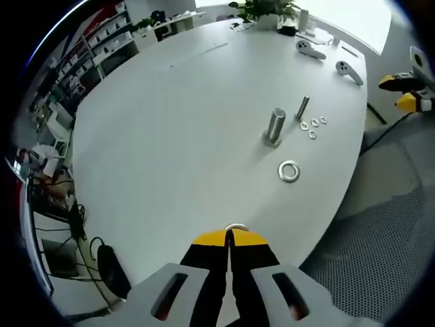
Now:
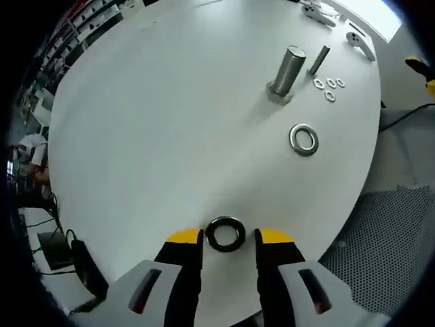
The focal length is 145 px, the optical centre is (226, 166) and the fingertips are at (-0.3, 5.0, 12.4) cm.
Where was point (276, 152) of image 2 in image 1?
[268, 183]
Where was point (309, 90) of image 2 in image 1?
[296, 132]
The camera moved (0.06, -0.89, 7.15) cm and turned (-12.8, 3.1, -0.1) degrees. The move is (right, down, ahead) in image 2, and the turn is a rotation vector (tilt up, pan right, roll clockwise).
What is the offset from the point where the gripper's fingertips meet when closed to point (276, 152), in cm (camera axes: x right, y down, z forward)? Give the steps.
Match in image 1: (268, 183)
Lens distortion: small
Corrected for the turn = (268, 183) rotated by (12.8, -3.1, 0.1) degrees = (260, 151)
Parallax in x = 260 - 276 = -16 px
Pixels from centre = 260 - 226 = 34 px
Depth = (focal length · move right - pixels from centre · move ahead) / parallax = (145 · 0.06 - 34 · 7.15) / (-16) = (8.7 - 243.1) / (-16) = -234.4 / (-16) = 14.7 cm
Right of the camera ≈ 5.3 cm
Down from the camera ≈ -1.5 cm
From the fingertips = (right, down, depth) - fingertips = (5.3, -1.5, 14.7) - (-0.3, 5.0, 12.4) = (5.6, -6.5, 2.3) cm
Would closing now pinch that exact spot? no
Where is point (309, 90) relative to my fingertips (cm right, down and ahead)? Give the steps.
Match in image 1: (296, 132)
Lens distortion: too large to triangulate
Depth by eye ≈ 15.2 cm
Right of the camera ≈ 11.2 cm
Down from the camera ≈ -10.3 cm
From the fingertips = (right, down, depth) - fingertips = (11.2, -10.3, 15.2) - (-0.3, 5.0, 12.4) = (11.5, -15.3, 2.8) cm
Would closing now pinch that exact spot? no
